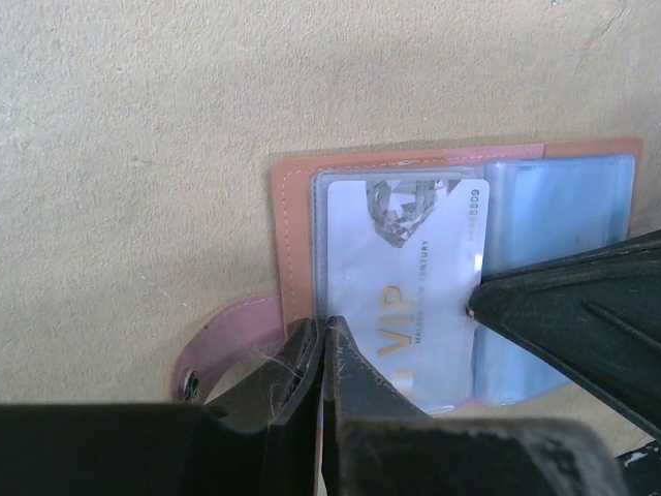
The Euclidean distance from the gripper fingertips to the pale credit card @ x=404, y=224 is 4 cm.
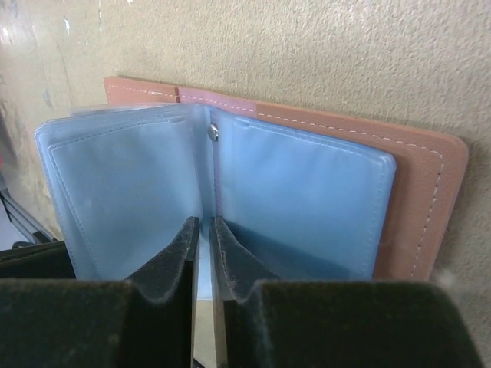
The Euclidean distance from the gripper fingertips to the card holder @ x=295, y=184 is 5 cm.
